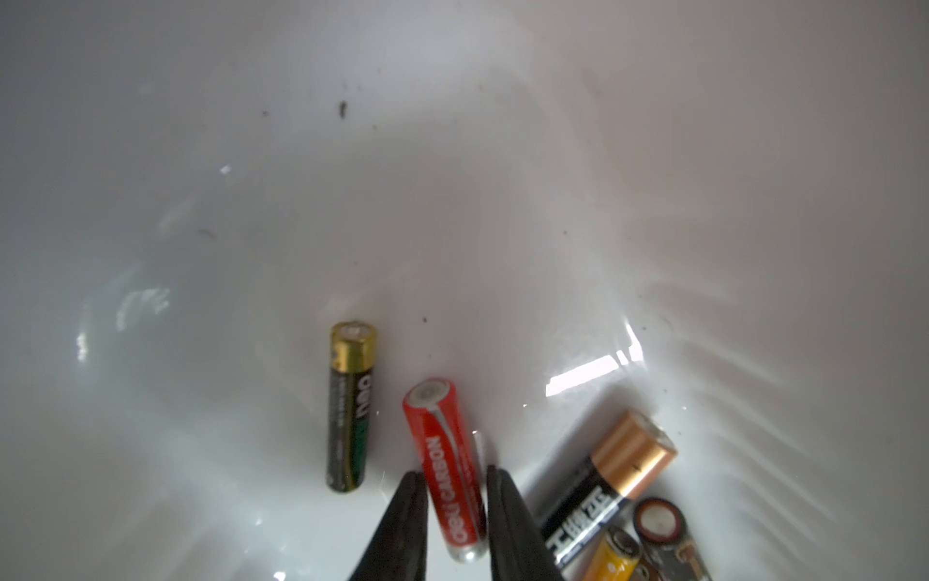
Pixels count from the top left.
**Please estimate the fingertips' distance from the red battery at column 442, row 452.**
0.8 inches.

